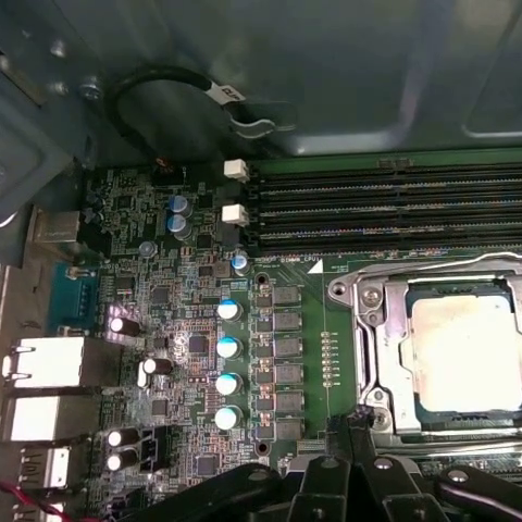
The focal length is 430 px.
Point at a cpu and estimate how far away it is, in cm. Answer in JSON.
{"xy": [465, 350], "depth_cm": 16.6}
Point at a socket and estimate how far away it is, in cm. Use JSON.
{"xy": [383, 359], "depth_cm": 16.8}
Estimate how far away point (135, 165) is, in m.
0.201
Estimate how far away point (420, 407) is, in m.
0.164
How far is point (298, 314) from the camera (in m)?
0.173
